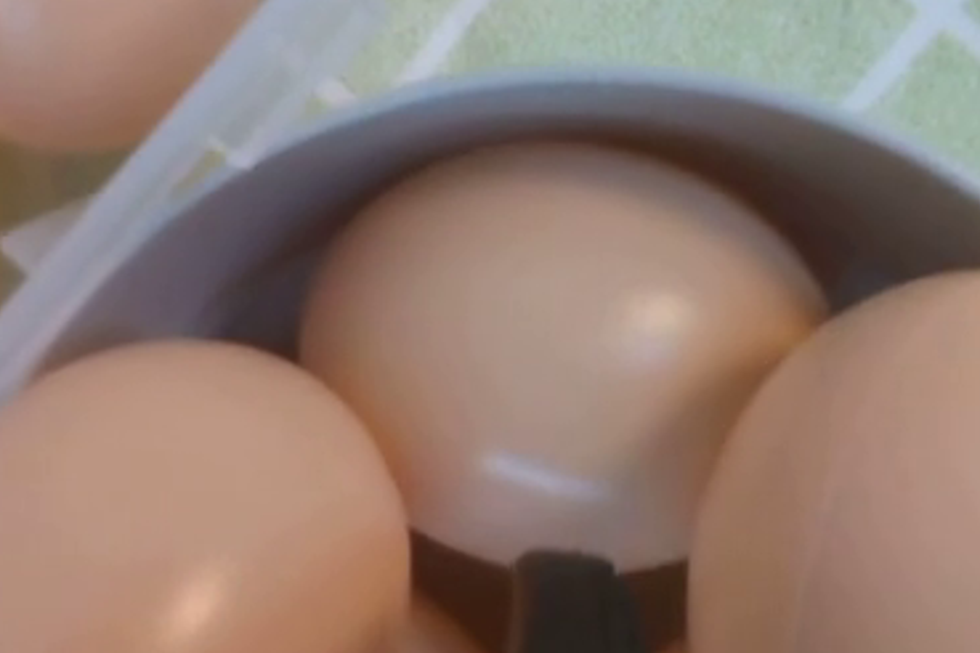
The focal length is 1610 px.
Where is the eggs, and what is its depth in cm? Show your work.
Pixel: (545, 386)
Edge pixels: (430, 536), (645, 161)
Span in the image = √((645 - 430)² + (536 - 161)²) = 432 px
Actual span ≈ 4.3 cm
Distance from the camera = focal length · actual span / span in the image = 1610 · 4.3 / 432 = 16.0 cm
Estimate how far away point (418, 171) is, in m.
0.164
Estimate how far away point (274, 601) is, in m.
0.133
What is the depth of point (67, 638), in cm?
12.7
